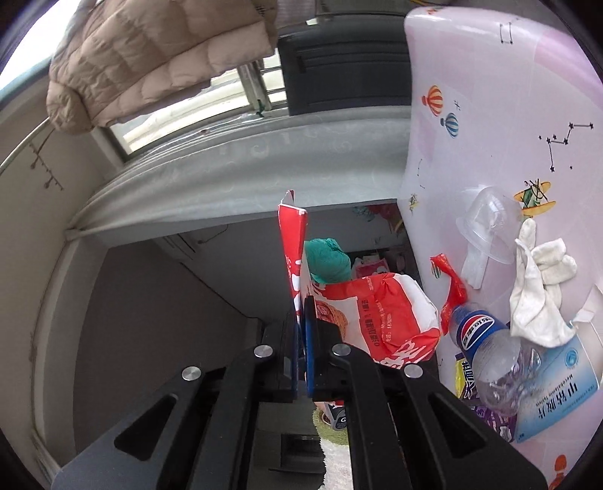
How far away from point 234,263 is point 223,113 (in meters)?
1.636

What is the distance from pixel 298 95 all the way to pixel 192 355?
9.137 feet

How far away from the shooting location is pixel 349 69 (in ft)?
2.008

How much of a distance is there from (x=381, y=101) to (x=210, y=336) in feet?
10.177

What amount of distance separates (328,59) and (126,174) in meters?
1.181

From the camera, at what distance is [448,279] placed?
35.5 cm

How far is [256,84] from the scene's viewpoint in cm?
108.8

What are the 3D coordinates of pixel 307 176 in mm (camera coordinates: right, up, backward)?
(28, 270, -847)

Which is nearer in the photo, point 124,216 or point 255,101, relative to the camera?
point 124,216

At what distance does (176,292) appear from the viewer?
228.4cm

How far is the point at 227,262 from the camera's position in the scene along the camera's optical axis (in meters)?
2.518

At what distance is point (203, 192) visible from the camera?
35.99 inches

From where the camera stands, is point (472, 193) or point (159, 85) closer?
point (472, 193)

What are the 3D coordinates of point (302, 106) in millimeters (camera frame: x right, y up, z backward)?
(9, 524, -745)

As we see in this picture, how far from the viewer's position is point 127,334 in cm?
151.1

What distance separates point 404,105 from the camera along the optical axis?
0.693 metres

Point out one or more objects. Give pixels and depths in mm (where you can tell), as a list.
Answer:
- blue label (475,329): 203 mm
- table (490,94)
- crushed clear cup (486,226)
- green bag (326,264)
- blue-white medicine box (558,392)

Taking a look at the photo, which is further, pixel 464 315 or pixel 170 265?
pixel 170 265
